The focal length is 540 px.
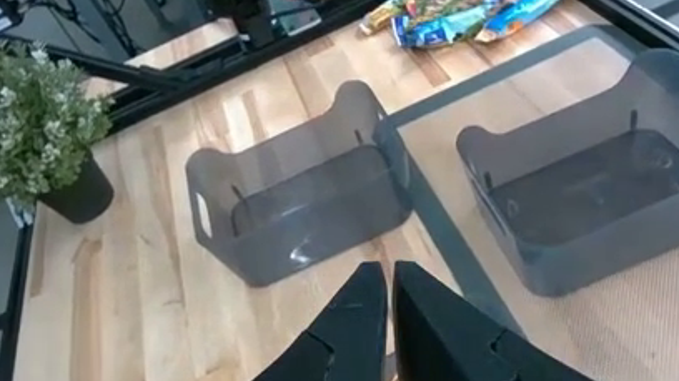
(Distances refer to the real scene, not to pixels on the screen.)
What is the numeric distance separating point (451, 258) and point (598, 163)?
158mm

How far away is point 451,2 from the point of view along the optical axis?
2.234ft

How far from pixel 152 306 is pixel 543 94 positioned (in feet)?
1.477

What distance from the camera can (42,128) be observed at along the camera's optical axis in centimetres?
53.0

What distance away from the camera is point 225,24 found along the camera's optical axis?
858 mm

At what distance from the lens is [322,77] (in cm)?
69.8

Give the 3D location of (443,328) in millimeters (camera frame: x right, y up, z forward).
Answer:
(15, -20, 76)

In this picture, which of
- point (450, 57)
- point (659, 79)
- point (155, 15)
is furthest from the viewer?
point (155, 15)

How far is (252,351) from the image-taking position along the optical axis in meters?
0.466

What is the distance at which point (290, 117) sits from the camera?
0.664 meters

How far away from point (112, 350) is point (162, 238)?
12.9cm

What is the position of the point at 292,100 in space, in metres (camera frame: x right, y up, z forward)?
(-0.059, 0.112, 0.686)

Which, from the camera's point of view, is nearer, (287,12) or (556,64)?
(556,64)

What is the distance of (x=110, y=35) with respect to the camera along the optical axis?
5.635 ft

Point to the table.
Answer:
(346, 288)

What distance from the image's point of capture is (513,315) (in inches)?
16.39

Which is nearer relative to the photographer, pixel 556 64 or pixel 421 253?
pixel 421 253

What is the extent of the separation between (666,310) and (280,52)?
563 mm
